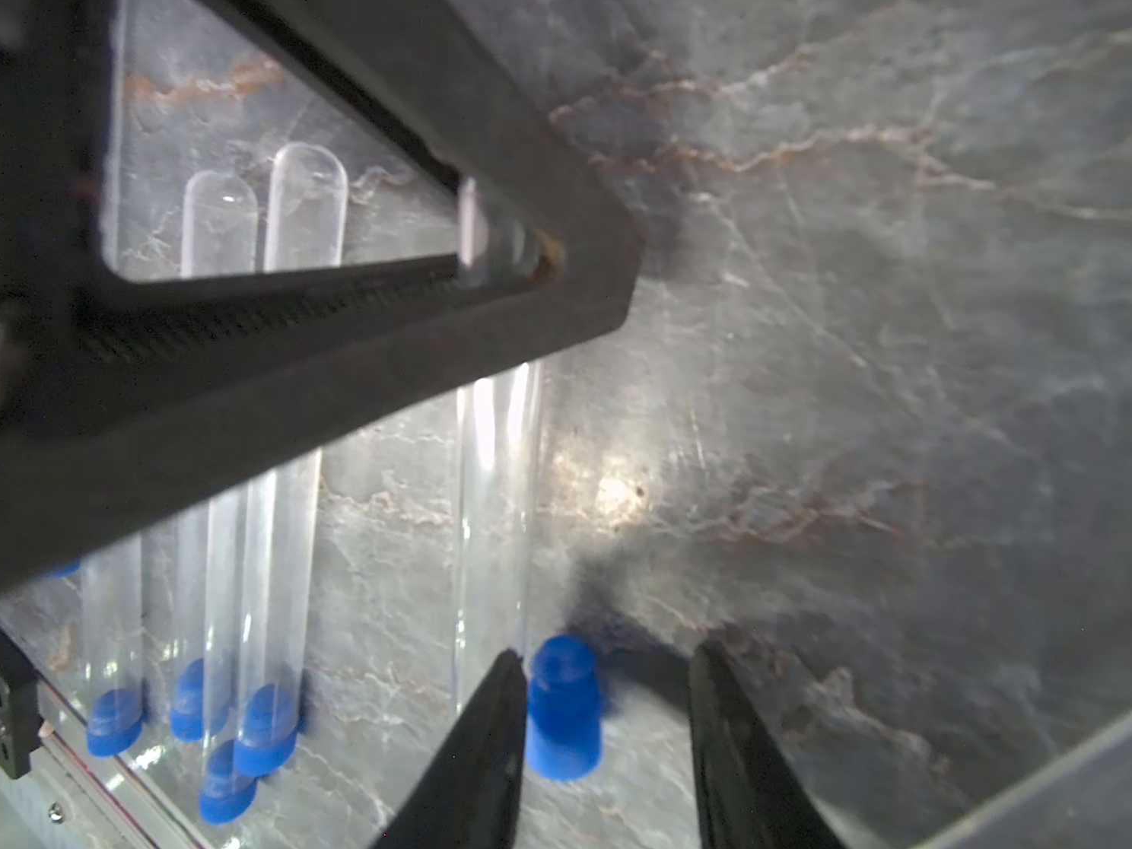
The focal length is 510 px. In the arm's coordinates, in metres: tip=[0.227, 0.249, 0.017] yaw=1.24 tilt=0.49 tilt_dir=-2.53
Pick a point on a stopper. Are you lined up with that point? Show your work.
Stopper: at (563, 707)
Going straight down, the gripper lands at: (624, 653)
Offset right in the image ~ -0.008 m
Offset up in the image ~ -0.006 m
Image right, in the arm's axes = (cos(yaw), sin(yaw)) = (cos(1.24), sin(1.24)) = (0.325, 0.946)
Image up, in the arm's axes = (-sin(yaw), cos(yaw)) = (-0.946, 0.325)
Move = offset right * image right + offset up * image up = -0.008 * (0.325, 0.946) + (-0.006) * (-0.946, 0.325) = (0.003, -0.010) m
Target = tip + move = (0.227, 0.249) + (0.003, -0.010) = (0.230, 0.239) m
Length of the move = sqrt(0.003**2 + (-0.010)**2) = 0.010 m
Lined up (within 0.02 m)? 0.010 < 0.02, so yes
